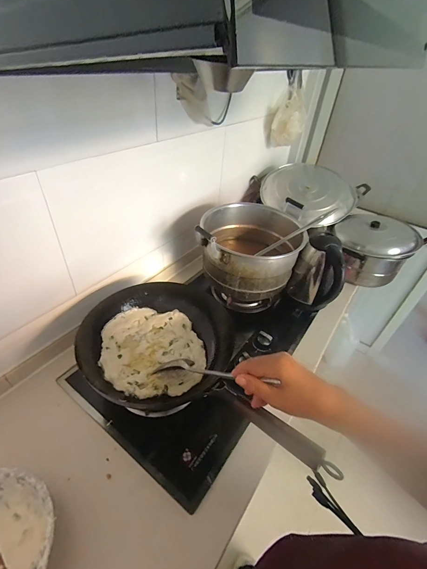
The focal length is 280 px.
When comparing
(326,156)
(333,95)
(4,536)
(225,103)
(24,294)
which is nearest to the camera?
(4,536)

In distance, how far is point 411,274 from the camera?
51.99 inches

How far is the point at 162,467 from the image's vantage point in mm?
543

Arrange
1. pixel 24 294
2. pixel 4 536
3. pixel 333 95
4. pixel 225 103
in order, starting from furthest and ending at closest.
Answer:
pixel 333 95 → pixel 225 103 → pixel 24 294 → pixel 4 536

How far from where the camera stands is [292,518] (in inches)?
41.18

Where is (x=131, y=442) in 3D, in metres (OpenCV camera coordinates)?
(-0.166, 0.320, 0.568)

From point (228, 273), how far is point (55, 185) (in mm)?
442

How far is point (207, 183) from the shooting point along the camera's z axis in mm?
940

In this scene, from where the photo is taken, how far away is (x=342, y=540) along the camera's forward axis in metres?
0.384

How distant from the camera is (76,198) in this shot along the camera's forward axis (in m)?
0.638

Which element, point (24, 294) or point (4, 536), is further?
point (24, 294)

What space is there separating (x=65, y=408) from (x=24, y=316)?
22.6cm

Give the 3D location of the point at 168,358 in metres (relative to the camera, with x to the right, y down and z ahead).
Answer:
(-0.101, 0.169, 0.635)

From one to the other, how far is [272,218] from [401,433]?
1869mm

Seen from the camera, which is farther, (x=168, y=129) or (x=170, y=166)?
(x=170, y=166)

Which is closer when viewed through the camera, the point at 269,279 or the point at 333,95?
the point at 269,279

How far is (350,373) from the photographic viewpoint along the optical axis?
1.701 m

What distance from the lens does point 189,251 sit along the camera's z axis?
950 millimetres

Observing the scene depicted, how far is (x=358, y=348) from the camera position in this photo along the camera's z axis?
166.0 centimetres

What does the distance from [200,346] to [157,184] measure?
475 mm

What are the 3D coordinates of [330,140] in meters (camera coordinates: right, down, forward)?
(0.555, -0.681, 1.324)

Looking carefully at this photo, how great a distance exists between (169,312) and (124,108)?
0.481 meters

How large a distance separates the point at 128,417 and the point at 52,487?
16.6 cm
